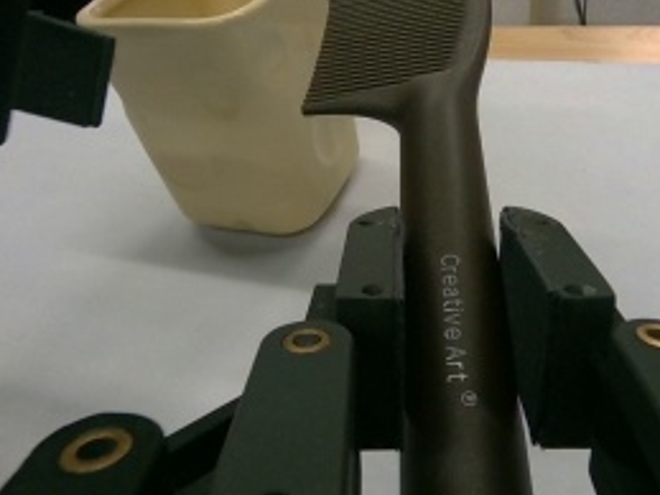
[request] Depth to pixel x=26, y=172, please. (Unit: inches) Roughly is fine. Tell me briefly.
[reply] It's 15 inches away.
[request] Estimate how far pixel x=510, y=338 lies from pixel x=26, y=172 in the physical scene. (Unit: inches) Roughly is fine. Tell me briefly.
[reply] Somewhere around 15 inches.
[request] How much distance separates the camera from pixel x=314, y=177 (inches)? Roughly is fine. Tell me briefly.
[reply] Close to 10 inches.
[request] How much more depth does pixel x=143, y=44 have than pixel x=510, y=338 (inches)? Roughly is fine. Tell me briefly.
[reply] Pixel x=143, y=44 sits 5 inches further back.
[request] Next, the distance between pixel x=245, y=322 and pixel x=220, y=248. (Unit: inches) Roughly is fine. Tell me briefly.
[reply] Straight line: 2 inches.
